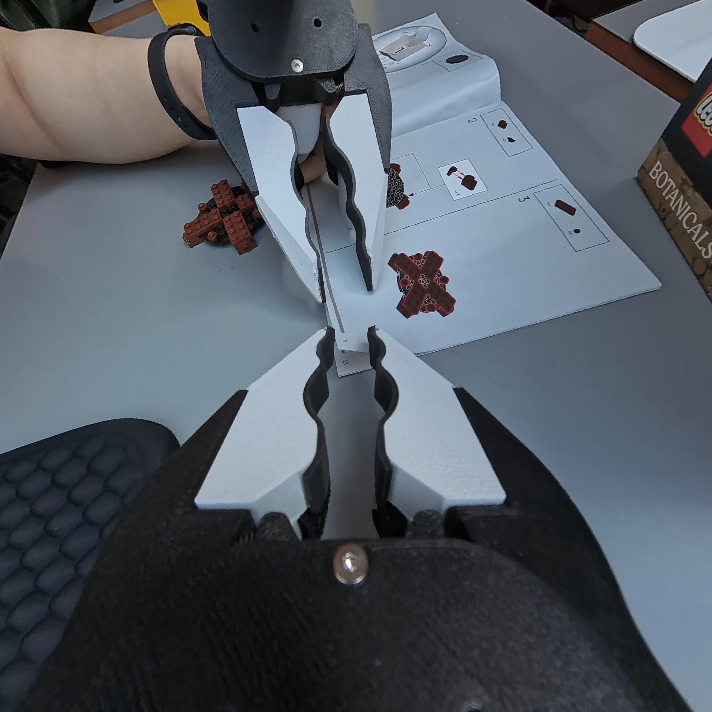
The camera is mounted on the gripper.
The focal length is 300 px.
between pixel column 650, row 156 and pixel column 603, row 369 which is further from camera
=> That's pixel column 650, row 156.
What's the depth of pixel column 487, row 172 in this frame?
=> The depth is 21.5 cm.
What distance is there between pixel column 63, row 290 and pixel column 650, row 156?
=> About 43.6 cm apart.
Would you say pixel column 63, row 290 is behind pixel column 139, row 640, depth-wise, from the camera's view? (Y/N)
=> Y
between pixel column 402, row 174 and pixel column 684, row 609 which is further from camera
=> pixel column 402, row 174
